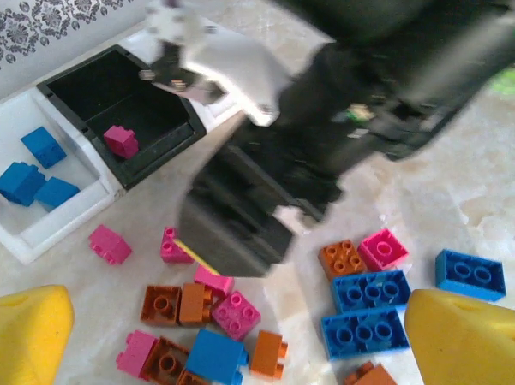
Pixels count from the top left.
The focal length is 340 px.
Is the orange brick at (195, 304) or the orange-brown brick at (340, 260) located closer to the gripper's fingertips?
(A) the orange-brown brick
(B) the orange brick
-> B
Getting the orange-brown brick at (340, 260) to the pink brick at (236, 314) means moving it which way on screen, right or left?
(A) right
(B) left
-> B
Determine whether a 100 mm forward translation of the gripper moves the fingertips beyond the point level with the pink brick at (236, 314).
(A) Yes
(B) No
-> B
